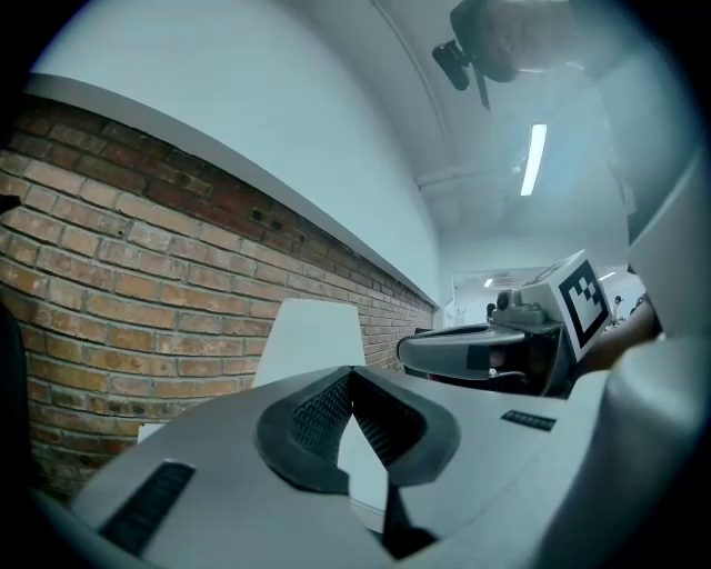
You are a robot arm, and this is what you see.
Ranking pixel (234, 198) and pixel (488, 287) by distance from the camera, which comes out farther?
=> Pixel (488, 287).
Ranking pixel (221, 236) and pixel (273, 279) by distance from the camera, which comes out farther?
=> Pixel (273, 279).
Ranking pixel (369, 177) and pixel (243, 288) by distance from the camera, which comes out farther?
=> Pixel (369, 177).
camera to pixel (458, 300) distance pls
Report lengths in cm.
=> 364.0 cm.
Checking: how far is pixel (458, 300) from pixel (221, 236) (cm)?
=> 438.0 cm.
